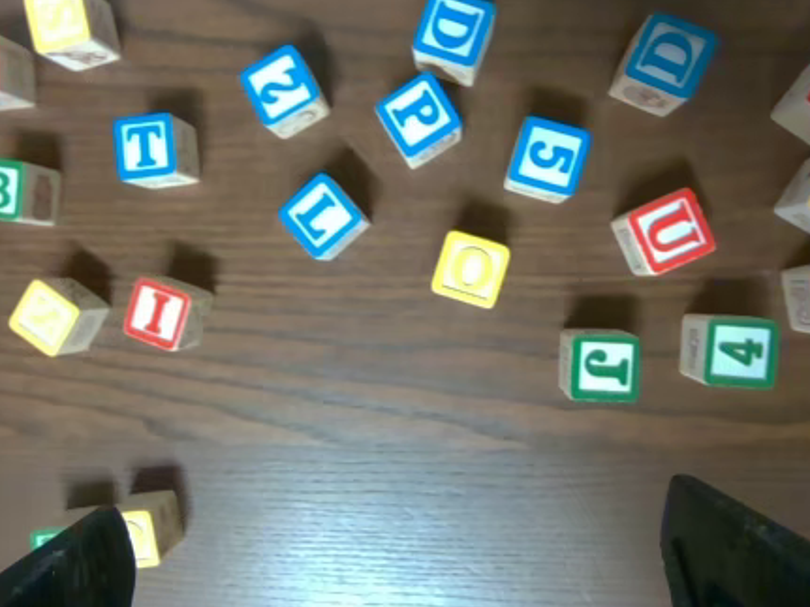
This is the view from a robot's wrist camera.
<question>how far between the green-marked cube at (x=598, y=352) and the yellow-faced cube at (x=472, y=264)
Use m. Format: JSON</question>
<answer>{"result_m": 0.070}</answer>
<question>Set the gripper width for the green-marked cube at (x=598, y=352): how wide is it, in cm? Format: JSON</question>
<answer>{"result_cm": 3.4}</answer>
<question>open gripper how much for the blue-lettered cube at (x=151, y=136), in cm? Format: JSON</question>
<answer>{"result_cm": 3.9}</answer>
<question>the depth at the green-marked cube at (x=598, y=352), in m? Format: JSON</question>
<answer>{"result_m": 0.277}</answer>
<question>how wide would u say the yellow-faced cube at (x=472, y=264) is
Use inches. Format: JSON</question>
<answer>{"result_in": 1.2}</answer>
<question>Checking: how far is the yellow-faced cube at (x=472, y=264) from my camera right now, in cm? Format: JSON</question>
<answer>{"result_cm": 28.1}</answer>
